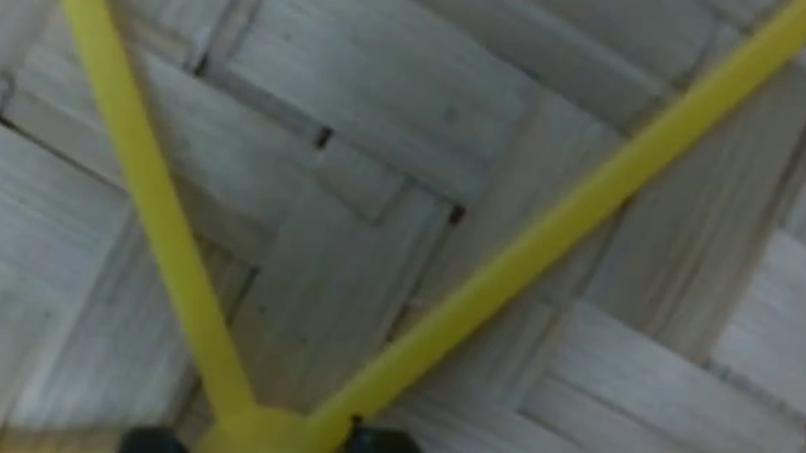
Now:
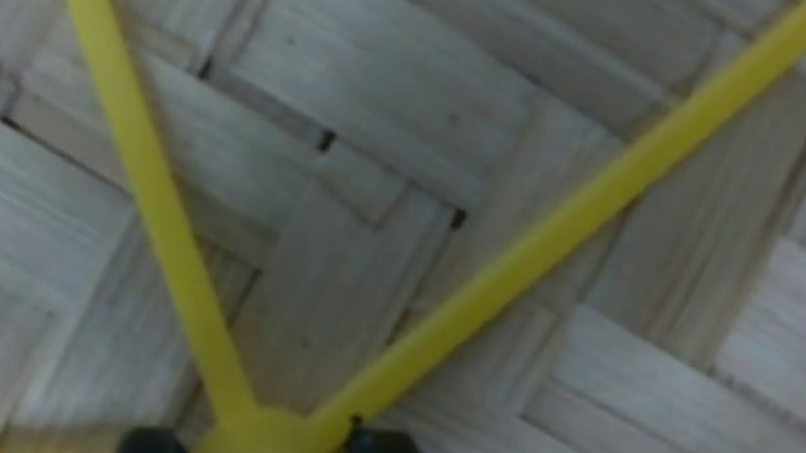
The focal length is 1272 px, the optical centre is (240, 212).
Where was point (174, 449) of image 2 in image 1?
on the gripper
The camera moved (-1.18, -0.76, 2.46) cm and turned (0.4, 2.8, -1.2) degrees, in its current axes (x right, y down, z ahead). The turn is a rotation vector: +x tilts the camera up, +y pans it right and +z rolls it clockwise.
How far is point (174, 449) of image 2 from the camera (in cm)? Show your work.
In image 1: it moves with the camera, so can't triangulate
Estimated depth ≈ 11.1 cm
